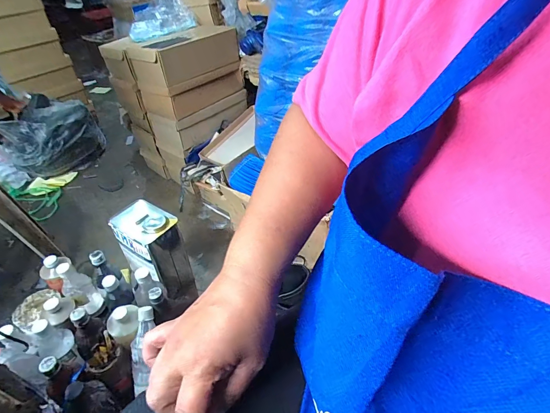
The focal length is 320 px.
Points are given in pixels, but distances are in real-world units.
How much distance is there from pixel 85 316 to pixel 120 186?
0.727 m

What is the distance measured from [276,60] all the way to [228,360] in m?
0.706

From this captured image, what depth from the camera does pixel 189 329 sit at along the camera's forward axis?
24.1 centimetres

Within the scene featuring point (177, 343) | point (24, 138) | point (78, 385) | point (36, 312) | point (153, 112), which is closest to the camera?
point (177, 343)

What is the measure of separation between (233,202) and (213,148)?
0.273 metres

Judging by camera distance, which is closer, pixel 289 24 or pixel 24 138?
pixel 289 24

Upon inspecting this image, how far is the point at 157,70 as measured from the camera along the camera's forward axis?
2.877 ft

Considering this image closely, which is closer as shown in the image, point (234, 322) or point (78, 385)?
point (234, 322)

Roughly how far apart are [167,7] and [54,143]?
694 mm

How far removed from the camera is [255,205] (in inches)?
11.89

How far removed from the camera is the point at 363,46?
0.217 metres

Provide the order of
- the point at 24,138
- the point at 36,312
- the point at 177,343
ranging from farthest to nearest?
the point at 24,138 → the point at 36,312 → the point at 177,343

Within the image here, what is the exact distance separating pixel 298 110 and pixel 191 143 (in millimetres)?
807

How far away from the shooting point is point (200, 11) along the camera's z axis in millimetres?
1112

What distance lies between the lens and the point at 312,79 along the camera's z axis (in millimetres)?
306

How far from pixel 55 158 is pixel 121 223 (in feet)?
2.559

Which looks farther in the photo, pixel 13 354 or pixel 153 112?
pixel 153 112

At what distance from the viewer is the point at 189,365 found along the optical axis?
0.223m

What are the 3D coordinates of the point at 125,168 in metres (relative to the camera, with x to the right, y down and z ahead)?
(-0.654, -0.166, 1.334)

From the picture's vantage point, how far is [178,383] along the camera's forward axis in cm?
23.1

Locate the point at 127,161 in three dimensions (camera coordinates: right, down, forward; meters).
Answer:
(-0.663, -0.199, 1.370)

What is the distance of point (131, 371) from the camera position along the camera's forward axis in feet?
2.056

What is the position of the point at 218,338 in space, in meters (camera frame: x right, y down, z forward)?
(-0.042, 0.096, 0.230)
